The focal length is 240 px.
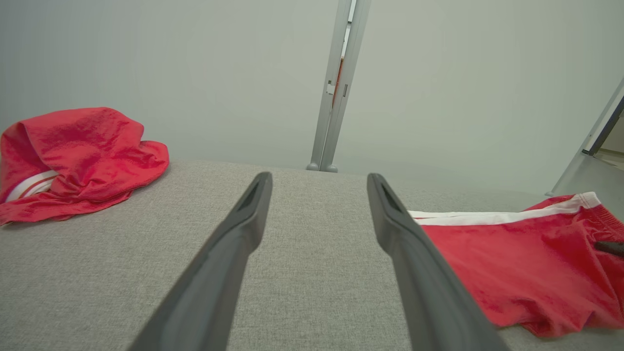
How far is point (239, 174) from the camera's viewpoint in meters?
0.403

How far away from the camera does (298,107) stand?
698 millimetres

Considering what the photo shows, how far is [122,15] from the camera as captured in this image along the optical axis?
55.3 cm

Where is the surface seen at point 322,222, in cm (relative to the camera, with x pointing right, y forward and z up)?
(1.5, 31.5, -7.2)

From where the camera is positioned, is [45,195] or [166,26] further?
[166,26]

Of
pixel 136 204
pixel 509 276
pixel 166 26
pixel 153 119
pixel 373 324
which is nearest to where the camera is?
pixel 373 324

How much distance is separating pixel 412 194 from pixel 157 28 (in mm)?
702

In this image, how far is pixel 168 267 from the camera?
0.225m

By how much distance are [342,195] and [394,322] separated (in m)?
0.200

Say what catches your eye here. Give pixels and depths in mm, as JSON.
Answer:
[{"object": "crumpled red cloth", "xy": [77, 156], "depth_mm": 282}]

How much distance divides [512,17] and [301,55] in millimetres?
599

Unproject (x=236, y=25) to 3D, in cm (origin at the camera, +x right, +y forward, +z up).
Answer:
(-18.7, 58.9, 35.6)

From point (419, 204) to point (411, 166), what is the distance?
1.509 ft

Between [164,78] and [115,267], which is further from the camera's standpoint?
[164,78]

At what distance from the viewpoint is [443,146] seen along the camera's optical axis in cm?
79.7

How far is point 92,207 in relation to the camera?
0.906ft

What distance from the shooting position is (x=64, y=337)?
0.162 meters

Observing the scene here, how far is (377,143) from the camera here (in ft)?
2.529
